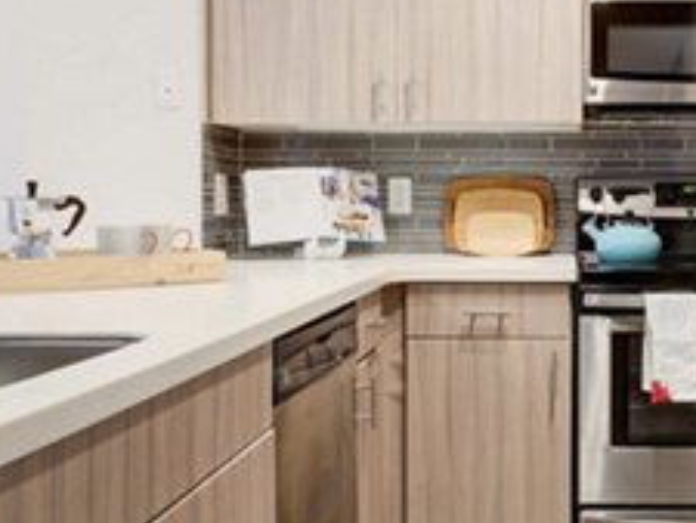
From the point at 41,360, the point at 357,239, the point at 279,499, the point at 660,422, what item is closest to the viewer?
the point at 41,360

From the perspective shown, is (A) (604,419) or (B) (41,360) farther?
(A) (604,419)

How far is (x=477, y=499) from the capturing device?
2.86 m

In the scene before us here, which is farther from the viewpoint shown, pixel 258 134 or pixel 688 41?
pixel 258 134

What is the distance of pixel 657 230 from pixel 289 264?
1140 mm

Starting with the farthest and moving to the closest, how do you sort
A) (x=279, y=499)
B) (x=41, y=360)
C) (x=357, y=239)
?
(x=357, y=239) > (x=279, y=499) > (x=41, y=360)

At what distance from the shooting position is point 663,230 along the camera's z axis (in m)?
3.17

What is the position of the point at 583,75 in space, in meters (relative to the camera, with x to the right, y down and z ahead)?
(0.68, -0.54, 2.95)

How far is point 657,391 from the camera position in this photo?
264 cm

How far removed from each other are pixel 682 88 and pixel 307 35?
110cm

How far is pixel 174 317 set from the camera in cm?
168

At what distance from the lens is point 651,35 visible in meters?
2.86

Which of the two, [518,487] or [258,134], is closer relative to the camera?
[518,487]

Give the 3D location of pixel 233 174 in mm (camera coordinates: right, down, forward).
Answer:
(-352, -280, 3393)

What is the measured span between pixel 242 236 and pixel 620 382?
51.0 inches

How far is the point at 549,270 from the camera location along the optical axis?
2.82 m

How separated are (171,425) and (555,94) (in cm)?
197

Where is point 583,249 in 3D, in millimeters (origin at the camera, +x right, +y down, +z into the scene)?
(745, -39, 3246)

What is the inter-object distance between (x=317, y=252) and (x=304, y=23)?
0.67 metres

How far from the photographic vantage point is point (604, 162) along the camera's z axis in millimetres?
3252

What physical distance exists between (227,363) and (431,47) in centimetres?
174

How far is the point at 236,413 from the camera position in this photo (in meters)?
1.57

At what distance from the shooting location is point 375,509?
273cm
